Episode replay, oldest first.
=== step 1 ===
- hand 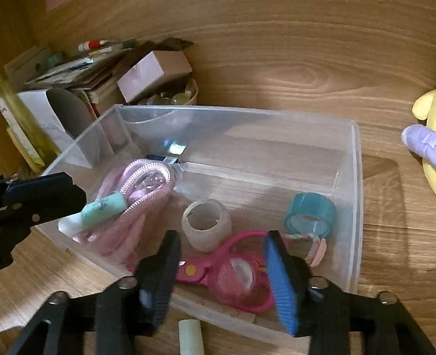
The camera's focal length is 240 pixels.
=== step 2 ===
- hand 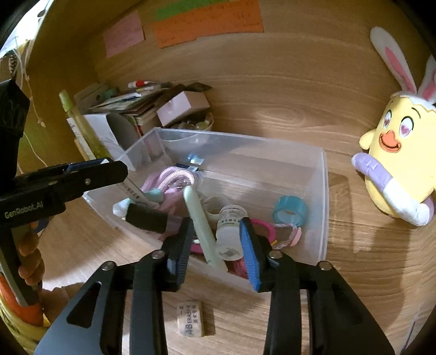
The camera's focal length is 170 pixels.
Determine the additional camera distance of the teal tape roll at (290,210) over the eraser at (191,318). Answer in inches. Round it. 2 inches behind.
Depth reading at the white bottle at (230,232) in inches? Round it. The depth is 6 inches.
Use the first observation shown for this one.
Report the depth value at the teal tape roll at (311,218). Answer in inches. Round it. 6 inches.
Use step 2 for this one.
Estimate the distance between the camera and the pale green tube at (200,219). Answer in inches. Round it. Roughly 7 inches.
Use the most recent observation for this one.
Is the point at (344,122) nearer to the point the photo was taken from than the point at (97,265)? No.
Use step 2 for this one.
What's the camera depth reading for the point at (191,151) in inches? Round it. It's 10 inches away.
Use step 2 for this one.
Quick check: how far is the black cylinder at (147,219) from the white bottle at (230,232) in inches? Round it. ~3 inches
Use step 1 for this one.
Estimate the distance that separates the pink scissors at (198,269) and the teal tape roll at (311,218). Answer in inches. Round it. Best guess: 4 inches.
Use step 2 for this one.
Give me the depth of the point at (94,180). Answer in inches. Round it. 4 inches from the camera.
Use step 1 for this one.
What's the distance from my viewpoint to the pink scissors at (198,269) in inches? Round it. I'd say 7 inches.
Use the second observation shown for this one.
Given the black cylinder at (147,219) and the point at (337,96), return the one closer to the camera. The black cylinder at (147,219) is nearer the lens.
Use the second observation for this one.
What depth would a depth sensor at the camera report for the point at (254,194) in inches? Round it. The camera is 9 inches from the point at (254,194).
